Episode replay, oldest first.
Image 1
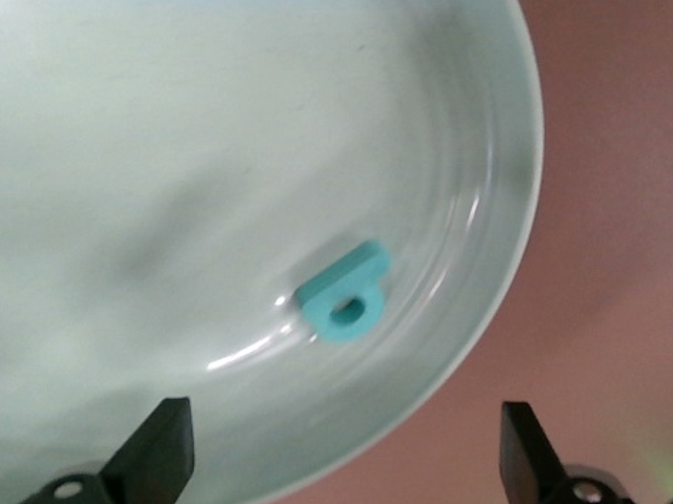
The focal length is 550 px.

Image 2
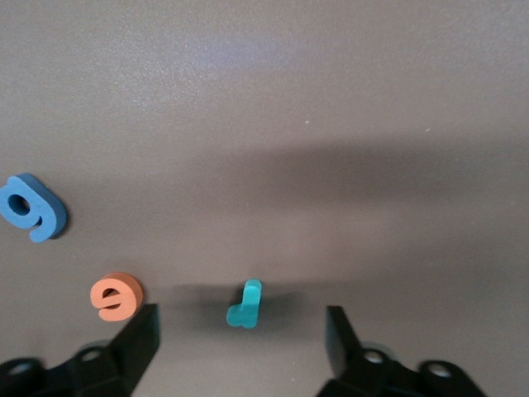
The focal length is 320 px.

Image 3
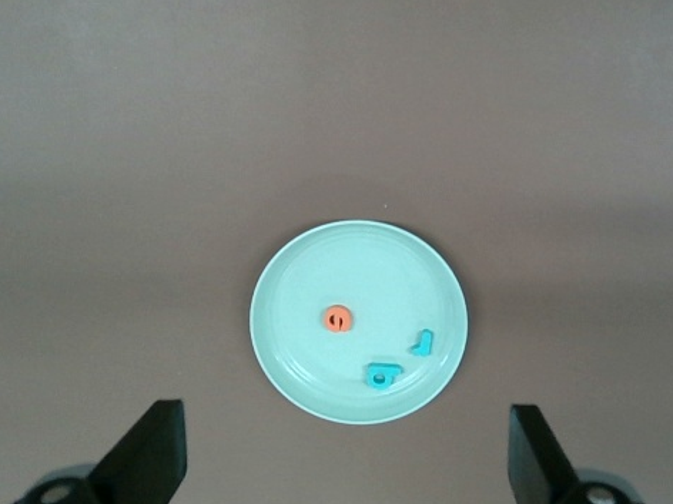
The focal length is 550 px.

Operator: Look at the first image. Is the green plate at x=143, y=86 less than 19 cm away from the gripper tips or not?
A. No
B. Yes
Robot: B.
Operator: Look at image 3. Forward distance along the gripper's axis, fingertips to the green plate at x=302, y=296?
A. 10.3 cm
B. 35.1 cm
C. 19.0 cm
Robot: B.
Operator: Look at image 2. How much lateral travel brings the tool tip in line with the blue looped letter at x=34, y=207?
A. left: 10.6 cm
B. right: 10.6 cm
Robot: A.
